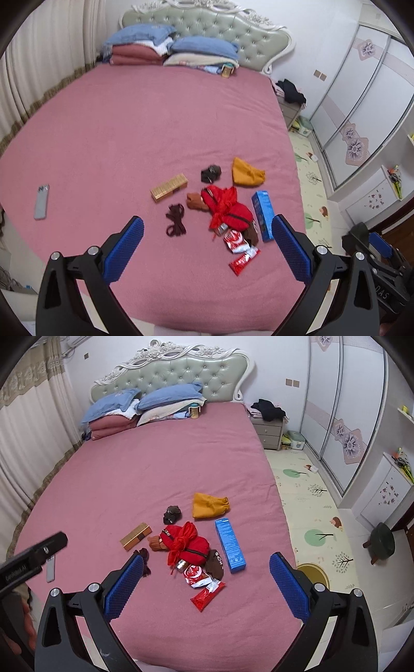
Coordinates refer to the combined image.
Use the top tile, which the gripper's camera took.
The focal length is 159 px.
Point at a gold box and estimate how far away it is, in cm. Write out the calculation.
Position in the image: (169, 187)
Edge pixels: (151, 197), (186, 178)
Apparent span = √((186 - 151)² + (197 - 178)²) = 40 px
Real span ≈ 12.9 cm
Distance from the camera = focal length · real span / apparent span = 159 · 12.9 / 40 = 51.3 cm
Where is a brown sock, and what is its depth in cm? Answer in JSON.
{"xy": [252, 232], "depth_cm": 46.5}
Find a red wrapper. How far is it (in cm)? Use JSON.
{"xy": [244, 260], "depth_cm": 40.8}
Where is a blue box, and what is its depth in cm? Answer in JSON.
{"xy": [263, 216], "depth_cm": 48.2}
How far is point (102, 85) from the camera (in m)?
0.88
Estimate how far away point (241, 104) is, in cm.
96.2
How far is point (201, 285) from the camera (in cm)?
35.9
